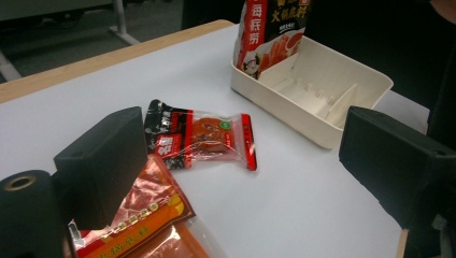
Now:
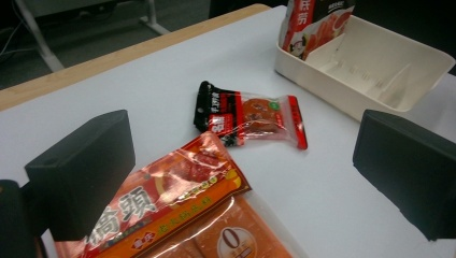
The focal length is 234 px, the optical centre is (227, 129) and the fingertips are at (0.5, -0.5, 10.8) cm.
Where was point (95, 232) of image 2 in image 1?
out of view
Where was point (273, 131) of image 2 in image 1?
[222, 152]
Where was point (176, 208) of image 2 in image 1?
[109, 240]
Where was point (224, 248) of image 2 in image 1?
out of view
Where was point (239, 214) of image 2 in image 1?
[177, 245]
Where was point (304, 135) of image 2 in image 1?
[254, 156]
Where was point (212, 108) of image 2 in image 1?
[161, 127]
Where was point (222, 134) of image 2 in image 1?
[167, 157]
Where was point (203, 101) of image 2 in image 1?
[152, 121]
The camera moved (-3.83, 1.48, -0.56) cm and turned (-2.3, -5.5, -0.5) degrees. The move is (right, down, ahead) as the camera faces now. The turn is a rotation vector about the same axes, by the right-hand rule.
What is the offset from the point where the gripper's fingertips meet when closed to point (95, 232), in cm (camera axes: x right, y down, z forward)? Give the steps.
Match in image 1: out of view, so can't triangulate
Depth by eye ≈ 21.5 cm
Right of the camera ≈ -12.3 cm
Down from the camera ≈ 9.6 cm
Offset = (right, down, depth) − fingertips = (-12.3, 9.6, 21.5) − (0.5, -0.5, 10.8) = (-12.8, 10.1, 10.7) cm
Between the fingers? no
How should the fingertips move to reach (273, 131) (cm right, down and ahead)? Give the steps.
Match in image 1: (222, 152)
Lens distortion: small
With the camera's turn undone = (222, 152) rotated by (2.3, 5.5, 0.5) degrees = (244, 143)
Parallax in x = 244 − 273 = -29 px
Pixels from centre = 244 − 227 = 17 px
Depth = (focal length × move right − pixels from centre × move ahead) / parallax = (234 × (-3.83) − 17 × (-0.56)) / (-29) = (-896.22 − (-9.52)) / (-29) = -886.7 / (-29) = 30.6 cm
Right of the camera = (x − centre x) × depth / focal length = (273 − 227) × 30.6 / 234 = 6.0 cm
Down from the camera = (y − centre y) × depth / focal length = (131 − 129) × 30.6 / 234 = 0.3 cm
Offset = (right, down, depth) − fingertips = (6.0, 0.3, 30.6) − (0.5, -0.5, 10.8) = (5.5, 0.8, 19.8) cm
Between the fingers? no
